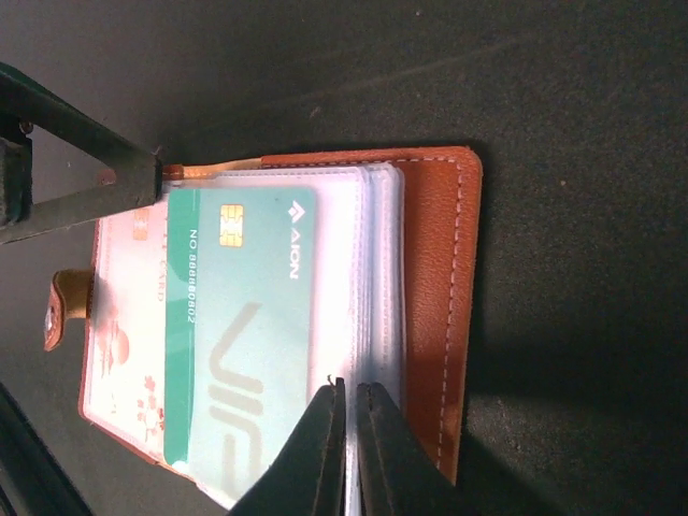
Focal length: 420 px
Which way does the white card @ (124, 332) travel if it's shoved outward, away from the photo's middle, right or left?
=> left
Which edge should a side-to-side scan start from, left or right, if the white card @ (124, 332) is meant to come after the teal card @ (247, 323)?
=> right
